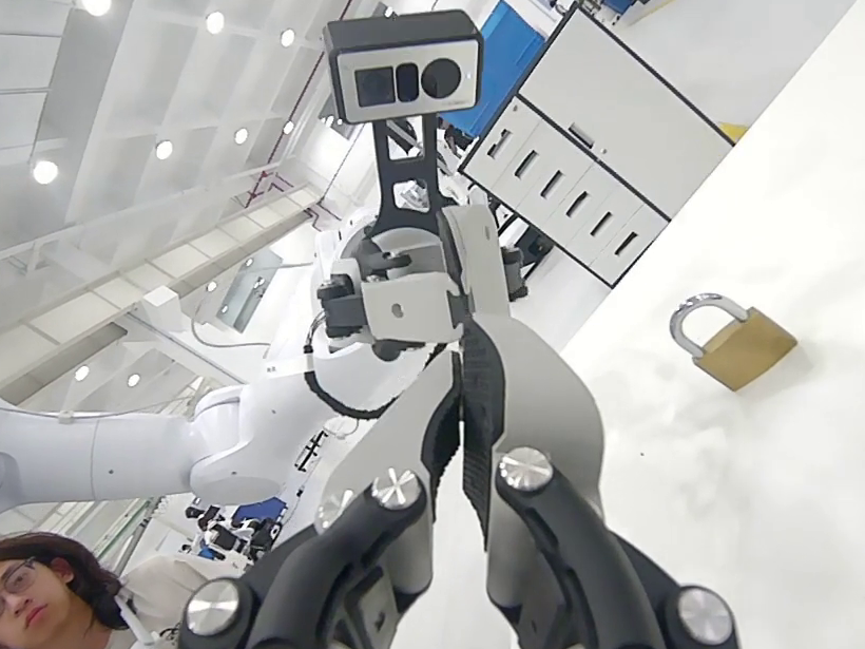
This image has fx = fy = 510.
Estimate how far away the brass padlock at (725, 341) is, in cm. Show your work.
Actual size ≈ 4.2 cm
Edge pixels: (704, 370), (750, 308)
Size in pixels = √((750 - 704)² + (370 - 308)²) = 77 px
Depth = focal length · actual size / size in pixels = 510 · 4.2 / 77 = 27.8 cm
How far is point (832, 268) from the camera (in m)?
0.271
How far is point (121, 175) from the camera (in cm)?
429.9
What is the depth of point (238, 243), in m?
5.558
